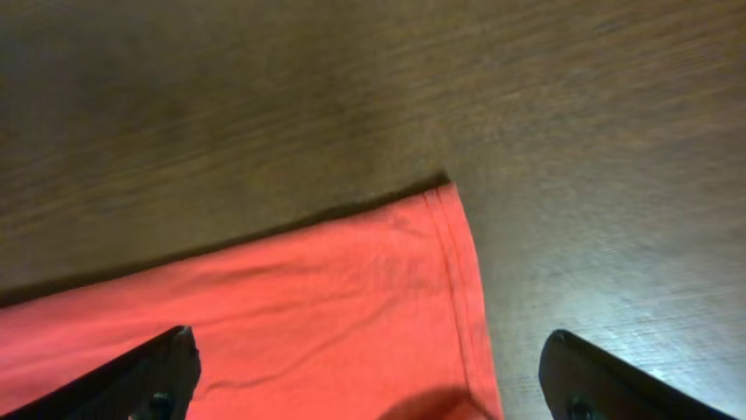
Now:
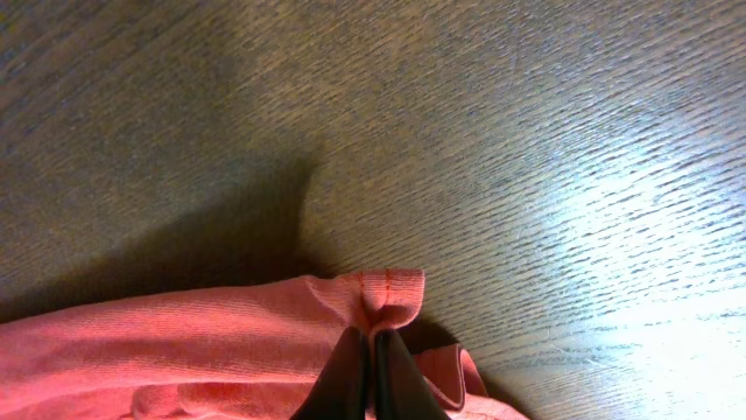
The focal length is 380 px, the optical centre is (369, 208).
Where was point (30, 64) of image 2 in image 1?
[278, 127]
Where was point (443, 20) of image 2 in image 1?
[538, 165]
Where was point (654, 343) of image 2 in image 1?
out of view
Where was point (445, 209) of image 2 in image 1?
[512, 285]
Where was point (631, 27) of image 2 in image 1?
[650, 197]
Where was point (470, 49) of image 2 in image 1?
[550, 185]
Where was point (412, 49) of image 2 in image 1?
[515, 177]
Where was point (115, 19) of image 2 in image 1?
[342, 116]
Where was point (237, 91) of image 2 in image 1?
[398, 173]
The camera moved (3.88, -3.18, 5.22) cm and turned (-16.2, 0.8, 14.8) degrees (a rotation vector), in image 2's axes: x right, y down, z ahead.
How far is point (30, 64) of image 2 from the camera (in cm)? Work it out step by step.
Match in image 1: (278, 127)
Lens distortion: small
With the camera's turn undone = (278, 127) rotated by (16.2, -0.8, -14.8) degrees = (229, 36)
Shift in x = 229 − 30 = 199 px
Pixels from centre = 229 − 369 = -140 px
Depth = (focal length × move right − pixels from centre × move ahead) ÷ shift = (380 × 3.88 − (-140) × 5.22) ÷ 199 = (1474.4 − (-730.8)) ÷ 199 = 2205.2 ÷ 199 = 11.1 cm
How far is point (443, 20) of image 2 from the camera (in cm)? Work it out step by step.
Match in image 1: (538, 165)
Lens distortion: small
With the camera's turn undone = (538, 165) rotated by (16.2, -0.8, -14.8) degrees = (515, 5)
Shift in x = 515 − 443 = 72 px
Pixels from centre = 515 − 369 = 146 px
Depth = (focal length × move right − pixels from centre × move ahead) ÷ shift = (380 × 3.88 − 146 × 5.22) ÷ 72 = (1474.4 − 762.12) ÷ 72 = 712.28 ÷ 72 = 9.9 cm
